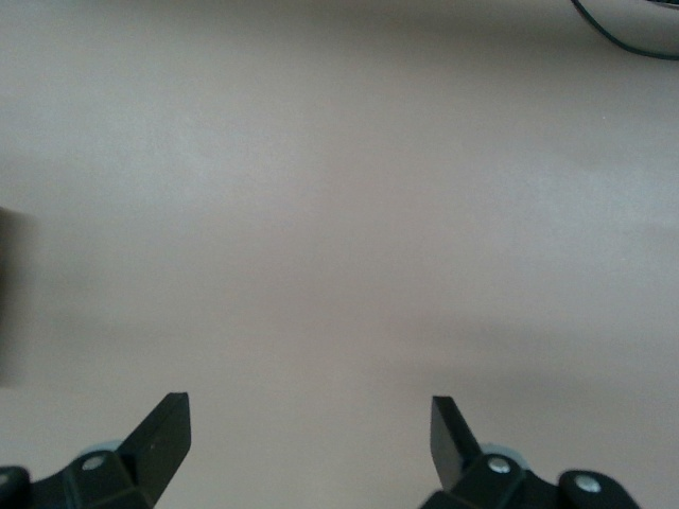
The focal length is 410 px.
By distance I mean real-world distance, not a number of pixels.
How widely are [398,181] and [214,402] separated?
0.395 metres

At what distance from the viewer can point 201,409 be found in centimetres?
57.1

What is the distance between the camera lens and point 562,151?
21.30 inches

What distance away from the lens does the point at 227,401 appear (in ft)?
1.869

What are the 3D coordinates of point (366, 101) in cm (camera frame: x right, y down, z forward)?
(3.2, -20.4, 54.0)

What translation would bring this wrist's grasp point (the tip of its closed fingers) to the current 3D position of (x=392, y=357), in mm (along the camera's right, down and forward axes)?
(79, 80, 398)

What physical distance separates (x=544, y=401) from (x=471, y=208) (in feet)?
0.938

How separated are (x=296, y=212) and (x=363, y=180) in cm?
9.9

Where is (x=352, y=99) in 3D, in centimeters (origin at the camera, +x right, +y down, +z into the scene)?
(1.4, -20.7, 54.0)

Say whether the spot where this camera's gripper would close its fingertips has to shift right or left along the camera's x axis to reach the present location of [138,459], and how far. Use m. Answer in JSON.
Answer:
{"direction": "left", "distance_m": 0.046}

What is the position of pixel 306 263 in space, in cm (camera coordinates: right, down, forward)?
(-4.9, 1.0, 55.6)

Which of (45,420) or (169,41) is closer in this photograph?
(169,41)

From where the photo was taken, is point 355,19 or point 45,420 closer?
point 355,19

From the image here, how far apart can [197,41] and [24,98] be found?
246 mm

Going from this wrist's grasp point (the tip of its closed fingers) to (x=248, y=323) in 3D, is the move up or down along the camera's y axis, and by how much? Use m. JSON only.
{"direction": "down", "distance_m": 0.033}

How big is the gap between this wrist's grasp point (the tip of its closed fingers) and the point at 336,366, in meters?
0.411

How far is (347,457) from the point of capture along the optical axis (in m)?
0.571

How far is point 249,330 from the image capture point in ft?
1.847

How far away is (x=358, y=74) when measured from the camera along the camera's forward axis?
1.765 feet

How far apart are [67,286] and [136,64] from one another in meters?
0.317

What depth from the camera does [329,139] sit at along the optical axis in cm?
54.4

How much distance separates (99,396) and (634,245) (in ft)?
2.515

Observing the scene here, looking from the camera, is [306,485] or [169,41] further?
[306,485]

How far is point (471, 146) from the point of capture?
542 mm

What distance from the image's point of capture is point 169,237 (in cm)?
55.6
